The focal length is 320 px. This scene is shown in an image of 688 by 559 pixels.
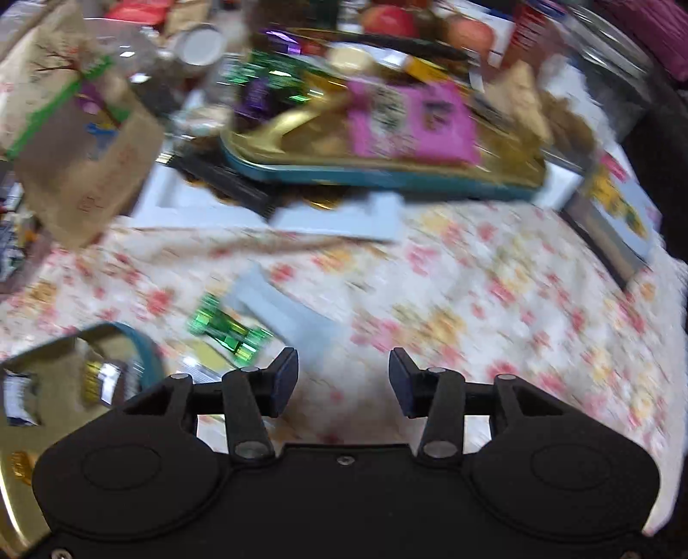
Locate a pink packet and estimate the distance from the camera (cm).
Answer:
(409, 121), 22.4 cm

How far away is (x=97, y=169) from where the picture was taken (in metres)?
0.206

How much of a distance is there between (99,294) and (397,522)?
0.295 m

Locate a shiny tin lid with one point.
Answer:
[61, 446]

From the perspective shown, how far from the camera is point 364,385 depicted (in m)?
0.217

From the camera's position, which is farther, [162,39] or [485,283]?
[162,39]

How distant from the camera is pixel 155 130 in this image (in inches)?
10.00

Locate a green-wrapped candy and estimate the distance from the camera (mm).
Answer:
[228, 333], 221 mm

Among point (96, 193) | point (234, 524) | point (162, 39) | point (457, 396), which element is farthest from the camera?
point (162, 39)

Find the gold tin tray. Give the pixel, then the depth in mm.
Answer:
(387, 172), 227 mm

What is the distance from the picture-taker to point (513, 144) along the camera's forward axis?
0.826 feet

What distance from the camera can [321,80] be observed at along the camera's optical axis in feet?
0.716

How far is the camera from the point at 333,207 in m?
0.256

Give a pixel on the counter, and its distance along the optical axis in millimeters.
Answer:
(495, 301), 239 millimeters

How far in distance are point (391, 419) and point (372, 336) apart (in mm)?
62

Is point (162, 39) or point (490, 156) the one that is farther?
point (162, 39)

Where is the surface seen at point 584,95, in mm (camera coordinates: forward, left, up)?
(222, -246, 193)

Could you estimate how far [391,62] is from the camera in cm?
22.7

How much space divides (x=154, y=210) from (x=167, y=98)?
13.6cm

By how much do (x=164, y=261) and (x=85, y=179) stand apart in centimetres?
11.4

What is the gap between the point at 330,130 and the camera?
23.3 cm

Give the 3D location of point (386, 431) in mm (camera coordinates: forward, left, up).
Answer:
(205, -27, -105)
